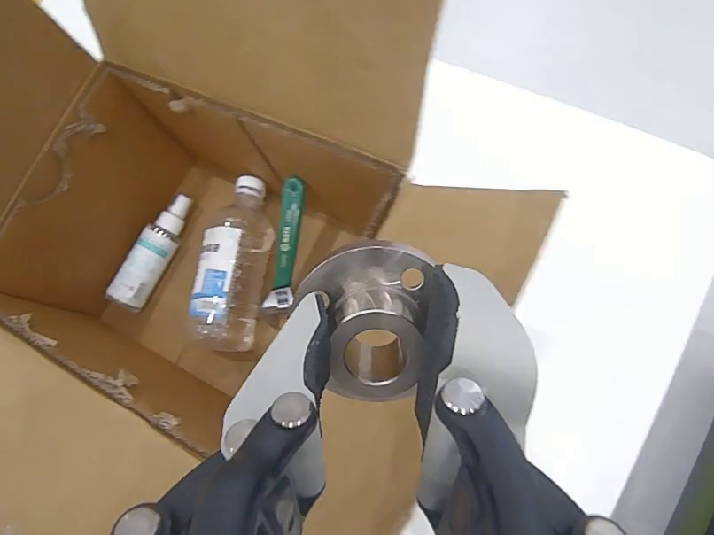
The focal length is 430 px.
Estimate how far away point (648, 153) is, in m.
0.426
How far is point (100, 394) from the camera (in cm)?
29.8
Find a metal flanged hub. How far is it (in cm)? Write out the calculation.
Position in the image: (375, 286)
Edges: (350, 397), (370, 241)
Size in pixels = √((370 - 350)² + (397 - 241)²) = 157 px
Actual size ≈ 4.9 cm
Distance = focal length · actual size / size in pixels = 430 · 4.9 / 157 = 13.4 cm
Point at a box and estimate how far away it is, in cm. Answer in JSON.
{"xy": [20, 163], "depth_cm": 34.5}
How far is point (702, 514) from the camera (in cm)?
74.6
